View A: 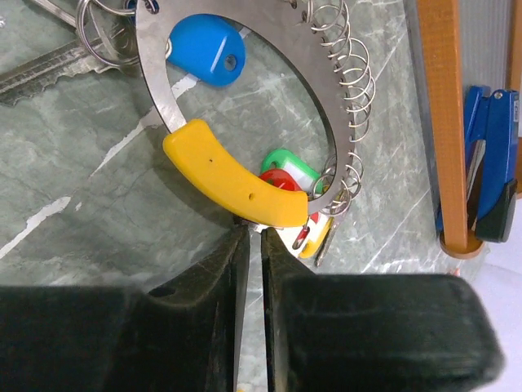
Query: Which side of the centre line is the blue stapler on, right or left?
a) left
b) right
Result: b) right
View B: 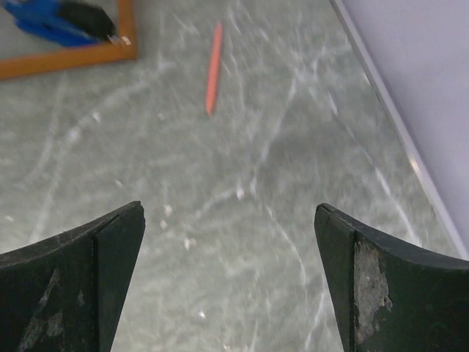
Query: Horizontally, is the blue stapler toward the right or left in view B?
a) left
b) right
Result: a) left
